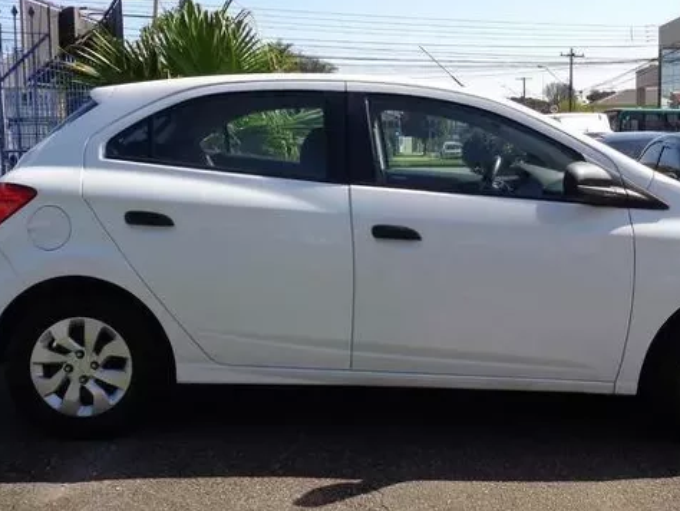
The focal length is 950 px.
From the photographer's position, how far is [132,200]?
14.7ft

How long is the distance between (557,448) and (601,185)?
4.12 ft

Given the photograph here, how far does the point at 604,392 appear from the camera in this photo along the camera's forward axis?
4.46m

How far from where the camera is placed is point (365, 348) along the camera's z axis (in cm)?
445

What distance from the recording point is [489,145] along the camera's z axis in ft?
14.8

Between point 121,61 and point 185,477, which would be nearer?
point 185,477

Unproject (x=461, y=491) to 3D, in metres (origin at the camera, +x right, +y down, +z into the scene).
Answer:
(0.51, 0.98, 3.99)

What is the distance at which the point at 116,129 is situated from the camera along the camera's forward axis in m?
4.66

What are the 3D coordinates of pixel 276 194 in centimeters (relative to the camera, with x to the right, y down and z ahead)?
(-29, -28, 445)

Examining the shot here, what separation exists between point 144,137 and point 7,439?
1577 mm

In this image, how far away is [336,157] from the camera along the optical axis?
4512 mm

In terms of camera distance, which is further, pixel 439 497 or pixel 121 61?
pixel 121 61

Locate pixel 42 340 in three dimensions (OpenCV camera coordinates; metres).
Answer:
(-1.37, 0.39, 4.56)

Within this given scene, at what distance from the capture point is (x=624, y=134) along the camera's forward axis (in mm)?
14144

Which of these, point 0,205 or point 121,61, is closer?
point 0,205

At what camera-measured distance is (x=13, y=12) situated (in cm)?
960

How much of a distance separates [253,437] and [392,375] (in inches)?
30.0

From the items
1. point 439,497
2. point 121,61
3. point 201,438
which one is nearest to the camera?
point 439,497

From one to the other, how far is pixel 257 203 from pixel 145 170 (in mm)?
582

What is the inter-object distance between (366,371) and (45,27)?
9.28 metres

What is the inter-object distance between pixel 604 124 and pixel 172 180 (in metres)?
18.6

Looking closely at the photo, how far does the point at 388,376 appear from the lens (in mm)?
4506

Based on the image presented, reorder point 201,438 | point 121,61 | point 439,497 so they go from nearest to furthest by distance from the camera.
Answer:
point 439,497
point 201,438
point 121,61
